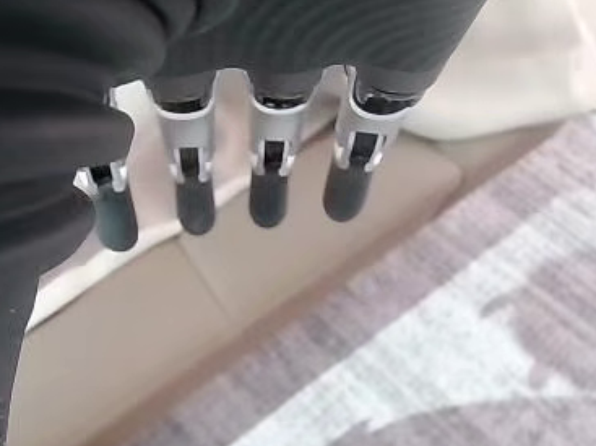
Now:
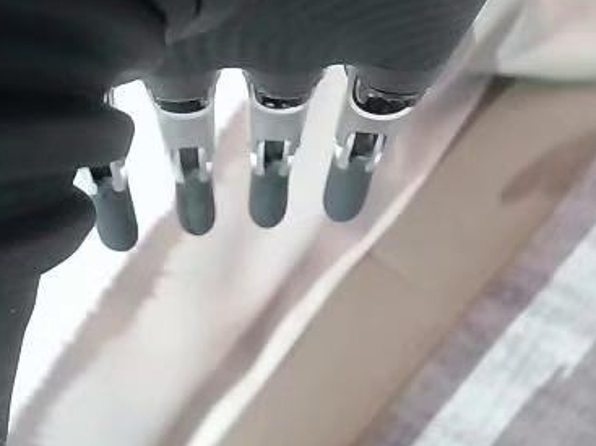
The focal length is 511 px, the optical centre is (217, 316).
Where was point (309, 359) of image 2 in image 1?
[86, 334]
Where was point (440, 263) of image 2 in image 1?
[256, 272]
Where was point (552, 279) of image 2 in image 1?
[373, 339]
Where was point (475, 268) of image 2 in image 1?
[287, 286]
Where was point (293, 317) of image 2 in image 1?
[82, 281]
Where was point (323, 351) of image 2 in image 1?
[105, 329]
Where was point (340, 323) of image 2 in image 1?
[133, 304]
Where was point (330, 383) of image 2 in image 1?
[99, 366]
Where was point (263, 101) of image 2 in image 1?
on the gripper
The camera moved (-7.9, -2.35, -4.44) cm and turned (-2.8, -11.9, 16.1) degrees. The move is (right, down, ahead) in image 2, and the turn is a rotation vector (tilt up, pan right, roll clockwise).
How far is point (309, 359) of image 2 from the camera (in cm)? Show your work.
In image 1: (86, 334)
Lens distortion: small
With the camera's turn undone = (86, 334) rotated by (2.8, 11.9, -16.1) degrees = (200, 329)
Parallax in x = 200 - 309 = -109 px
Pixels from centre = 200 - 217 = -17 px
Depth = (focal length * move right - pixels from centre * move ahead) / parallax = (511 * (-7.9) - (-17) * (-4.44)) / (-109) = (-4036.9 - 75.48) / (-109) = -4112.38 / (-109) = 37.7 cm
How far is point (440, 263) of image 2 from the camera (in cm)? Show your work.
In image 1: (256, 272)
Lens distortion: small
With the camera's turn undone = (256, 272) rotated by (2.8, 11.9, -16.1) degrees = (347, 220)
Parallax in x = 347 - 440 = -93 px
Pixels from centre = 347 - 217 = 130 px
Depth = (focal length * move right - pixels from centre * move ahead) / parallax = (511 * (-7.9) - 130 * (-4.44)) / (-93) = (-4036.9 - (-577.2)) / (-93) = -3459.7 / (-93) = 37.2 cm
